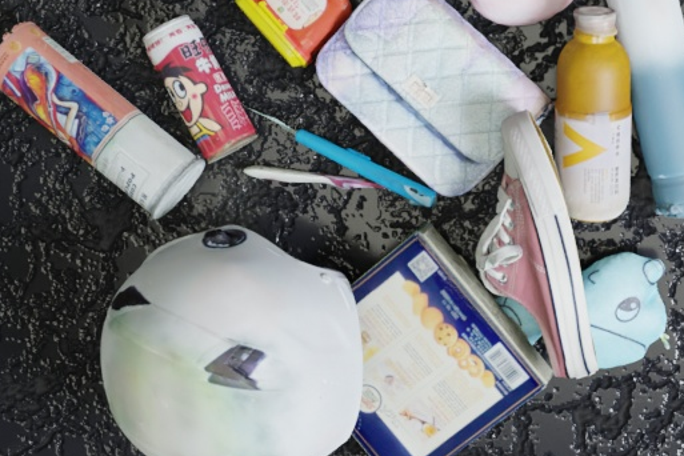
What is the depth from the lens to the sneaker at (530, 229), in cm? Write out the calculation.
Edges: (510, 115), (559, 378)
Actual size parallel to the image plane ≈ 23.0 cm
Apparent size = √((559 - 510)² + (378 - 115)²) = 268 px
Focal length ≈ 1220 px
Distance = focal length · actual size / apparent size = 1220 · 23.0 / 268 = 104.7 cm
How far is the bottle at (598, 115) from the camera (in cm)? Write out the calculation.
Edges: (594, 6), (592, 223)
Actual size parallel to the image plane ≈ 19.3 cm
Apparent size = √((594 - 592)² + (223 - 6)²) = 217 px
Distance = focal length · actual size / apparent size = 1220 · 19.3 / 217 = 108.5 cm
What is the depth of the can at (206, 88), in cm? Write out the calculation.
Edges: (163, 23), (234, 152)
Actual size parallel to the image plane ≈ 13.7 cm
Apparent size = √((234 - 163)² + (152 - 23)²) = 147 px
Distance = focal length · actual size / apparent size = 1220 · 13.7 / 147 = 113.7 cm
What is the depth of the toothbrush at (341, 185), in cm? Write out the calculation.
Edges: (246, 168), (434, 198)
Actual size parallel to the image plane ≈ 18.1 cm
Apparent size = √((434 - 246)² + (198 - 168)²) = 190 px
Distance = focal length · actual size / apparent size = 1220 · 18.1 / 190 = 116.2 cm
